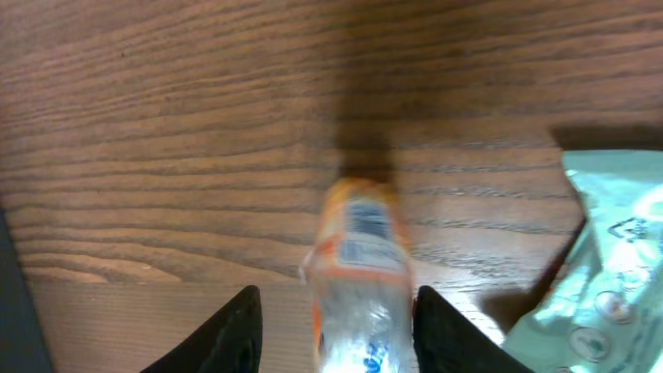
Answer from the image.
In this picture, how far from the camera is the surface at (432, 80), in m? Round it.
0.14
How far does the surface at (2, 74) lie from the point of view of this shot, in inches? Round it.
8
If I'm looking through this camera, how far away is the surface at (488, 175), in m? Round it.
0.14
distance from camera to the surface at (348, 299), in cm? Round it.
9
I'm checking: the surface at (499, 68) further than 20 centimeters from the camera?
nope
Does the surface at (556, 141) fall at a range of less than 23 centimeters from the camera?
yep
